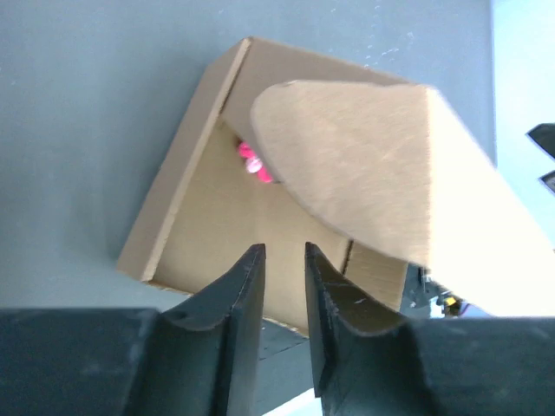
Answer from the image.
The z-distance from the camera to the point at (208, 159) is 287 millimetres.
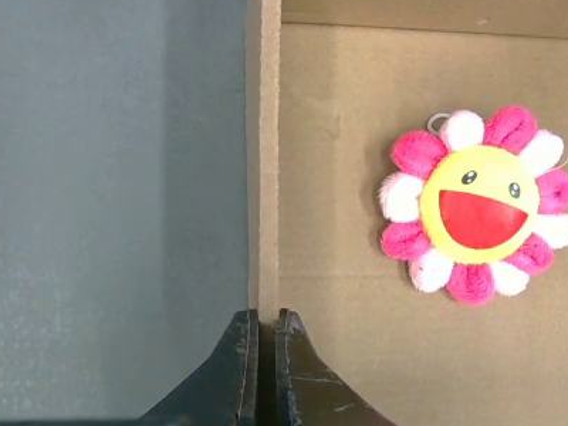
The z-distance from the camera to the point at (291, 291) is 192 millimetres.
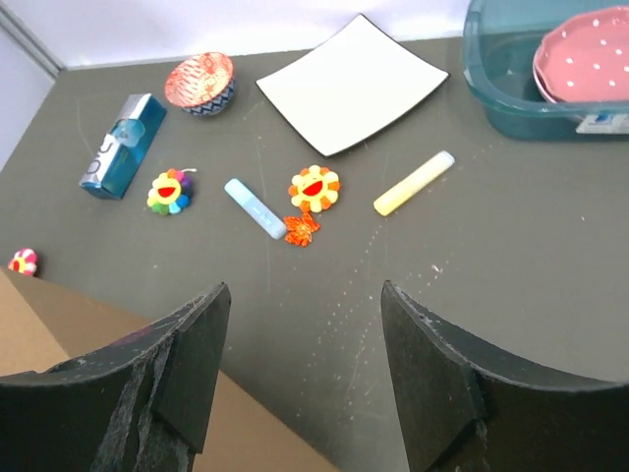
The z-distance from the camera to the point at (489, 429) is 62 millimetres.
